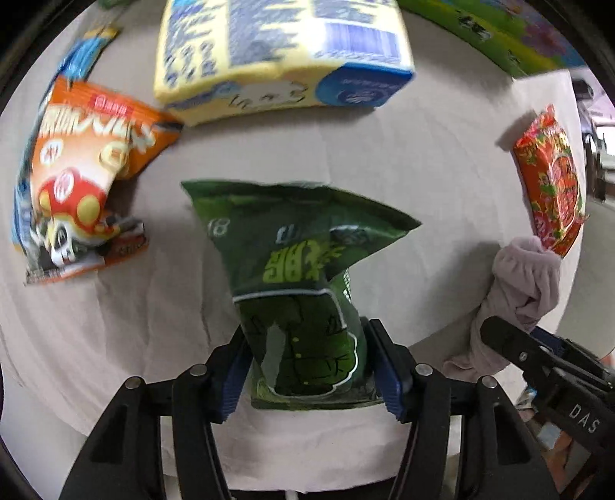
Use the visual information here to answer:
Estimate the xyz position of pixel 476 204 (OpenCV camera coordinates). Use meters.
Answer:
(0.110, -0.038, 0.123)

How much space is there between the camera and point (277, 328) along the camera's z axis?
0.253ft

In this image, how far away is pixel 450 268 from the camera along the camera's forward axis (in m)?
0.129

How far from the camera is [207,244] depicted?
116 millimetres

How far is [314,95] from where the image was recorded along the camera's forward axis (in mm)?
88

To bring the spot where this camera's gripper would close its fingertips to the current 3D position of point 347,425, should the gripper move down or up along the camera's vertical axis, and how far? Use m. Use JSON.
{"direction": "down", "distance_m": 0.084}

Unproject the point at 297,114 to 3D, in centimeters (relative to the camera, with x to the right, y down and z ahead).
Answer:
(-0.6, -7.7, 10.6)

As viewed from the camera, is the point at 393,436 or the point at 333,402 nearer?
the point at 333,402

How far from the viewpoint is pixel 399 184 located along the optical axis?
117 mm

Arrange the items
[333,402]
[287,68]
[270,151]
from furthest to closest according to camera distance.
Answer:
1. [270,151]
2. [333,402]
3. [287,68]

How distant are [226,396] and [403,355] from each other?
0.065 m

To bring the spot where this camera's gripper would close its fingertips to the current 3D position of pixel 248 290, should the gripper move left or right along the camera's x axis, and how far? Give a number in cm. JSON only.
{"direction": "left", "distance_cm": 2.0}

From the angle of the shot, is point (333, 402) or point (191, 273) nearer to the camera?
point (333, 402)

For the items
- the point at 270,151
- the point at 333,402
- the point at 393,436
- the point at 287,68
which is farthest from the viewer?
the point at 393,436

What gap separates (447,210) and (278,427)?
7.12 inches

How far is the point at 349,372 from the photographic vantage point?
0.078 metres

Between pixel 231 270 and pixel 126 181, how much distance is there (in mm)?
99

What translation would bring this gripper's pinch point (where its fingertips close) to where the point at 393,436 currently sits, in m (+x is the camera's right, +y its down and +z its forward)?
(0.071, 0.111, 0.019)

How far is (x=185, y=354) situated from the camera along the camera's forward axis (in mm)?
125

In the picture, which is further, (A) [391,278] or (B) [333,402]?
(A) [391,278]

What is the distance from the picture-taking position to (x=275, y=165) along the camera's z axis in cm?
11.1

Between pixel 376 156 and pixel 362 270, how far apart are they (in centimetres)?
6.2

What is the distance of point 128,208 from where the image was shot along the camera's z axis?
106 mm

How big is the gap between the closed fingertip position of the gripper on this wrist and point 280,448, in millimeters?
112

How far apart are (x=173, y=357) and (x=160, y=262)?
0.202 feet

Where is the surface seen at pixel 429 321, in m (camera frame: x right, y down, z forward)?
(0.076, 0.038, 0.134)

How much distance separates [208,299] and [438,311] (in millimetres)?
140
